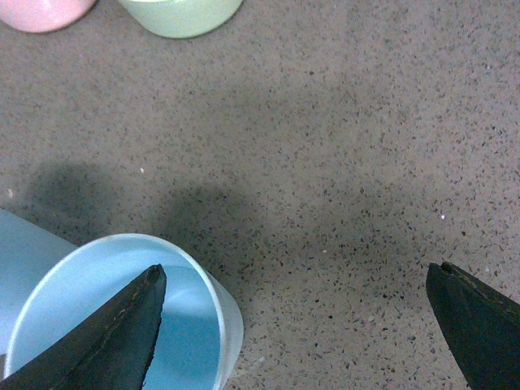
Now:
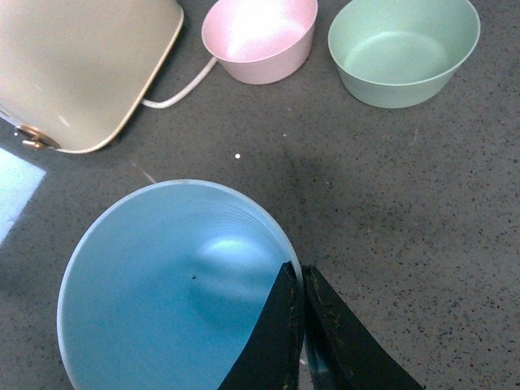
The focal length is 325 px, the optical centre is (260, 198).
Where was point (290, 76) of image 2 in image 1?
[80, 19]
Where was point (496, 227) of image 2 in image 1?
[292, 143]
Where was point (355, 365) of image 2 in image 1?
on the gripper
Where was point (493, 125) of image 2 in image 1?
[287, 39]
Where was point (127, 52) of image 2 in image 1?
out of view
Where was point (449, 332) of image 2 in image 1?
[251, 264]
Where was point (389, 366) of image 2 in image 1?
on the gripper
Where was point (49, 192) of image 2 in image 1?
out of view
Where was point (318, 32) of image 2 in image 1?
out of view
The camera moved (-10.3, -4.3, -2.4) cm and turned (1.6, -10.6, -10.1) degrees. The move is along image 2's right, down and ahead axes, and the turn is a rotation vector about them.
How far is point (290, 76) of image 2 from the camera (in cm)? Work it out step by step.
Same point in image 1: (80, 19)
Lens distortion: small
Without the rotation = (80, 19) rotated by (-1.6, 10.6, 10.1) degrees = (183, 21)
Parallax in x = 183 − 290 = -107 px
Pixels from centre = 183 − 260 = -77 px
Depth = (focal length × move right − pixels from centre × move ahead) / parallax = (325 × (-10.3) − (-77) × (-2.4)) / (-107) = (-3347.5 − 184.8) / (-107) = -3532.3 / (-107) = 33.0 cm
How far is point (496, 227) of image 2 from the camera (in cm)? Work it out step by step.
Same point in image 1: (292, 143)
Lens distortion: small
Without the rotation = (292, 143) rotated by (-1.6, 10.6, 10.1) degrees = (363, 162)
Parallax in x = 363 − 496 = -133 px
Pixels from centre = 363 − 260 = 103 px
Depth = (focal length × move right − pixels from centre × move ahead) / parallax = (325 × (-10.3) − 103 × (-2.4)) / (-133) = (-3347.5 − (-247.2)) / (-133) = -3100.3 / (-133) = 23.3 cm
